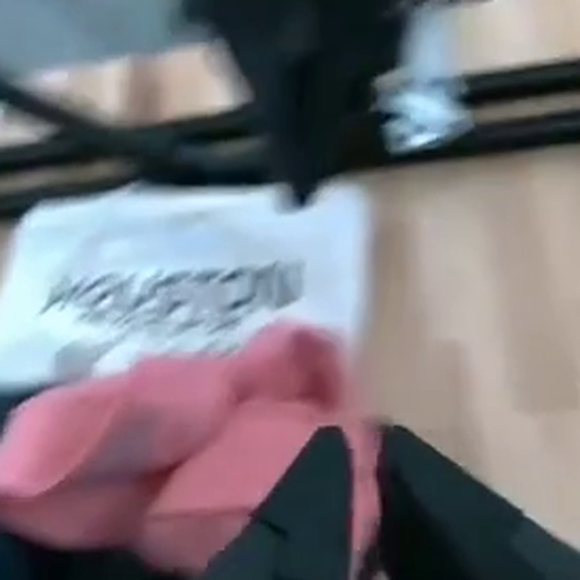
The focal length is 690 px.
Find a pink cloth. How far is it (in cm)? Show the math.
Position in the image: (142, 458)
Edges: (161, 359), (186, 571)
Span in the image = √((186 - 161)² + (571 - 359)²) = 213 px
Real span ≈ 10.1 cm
Distance from the camera = focal length × real span / span in the image = 690 × 10.1 / 213 = 32.7 cm
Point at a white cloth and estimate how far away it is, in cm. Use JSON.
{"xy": [151, 269], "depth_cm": 52.5}
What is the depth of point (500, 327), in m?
0.475
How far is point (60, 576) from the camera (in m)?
0.339
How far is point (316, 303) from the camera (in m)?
0.475
